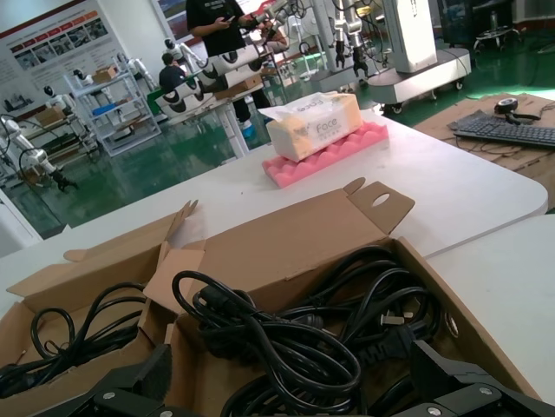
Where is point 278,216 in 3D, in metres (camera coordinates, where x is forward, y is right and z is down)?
(0.521, 0.000, 0.010)

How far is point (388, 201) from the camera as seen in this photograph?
392 mm

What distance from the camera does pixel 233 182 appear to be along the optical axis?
73.5 centimetres

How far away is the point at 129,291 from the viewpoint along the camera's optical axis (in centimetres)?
50.3

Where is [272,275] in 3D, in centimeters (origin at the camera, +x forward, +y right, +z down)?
(35.7, -0.6, 6.9)

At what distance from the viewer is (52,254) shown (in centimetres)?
78.1

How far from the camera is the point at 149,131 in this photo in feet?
19.508

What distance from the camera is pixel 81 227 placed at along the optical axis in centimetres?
87.1

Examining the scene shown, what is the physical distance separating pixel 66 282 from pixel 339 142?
1.683 feet

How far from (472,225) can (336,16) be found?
246.1 centimetres

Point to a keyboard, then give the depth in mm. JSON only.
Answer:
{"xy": [507, 131], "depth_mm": 1228}

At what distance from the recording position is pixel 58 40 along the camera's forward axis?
231.77 inches

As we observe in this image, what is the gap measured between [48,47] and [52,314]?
23.593ft

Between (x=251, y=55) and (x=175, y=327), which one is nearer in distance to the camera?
(x=175, y=327)

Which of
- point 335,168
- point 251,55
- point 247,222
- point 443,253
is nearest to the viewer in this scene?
point 443,253

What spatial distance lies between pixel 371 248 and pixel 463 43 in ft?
12.528

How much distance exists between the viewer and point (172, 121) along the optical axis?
2012 millimetres
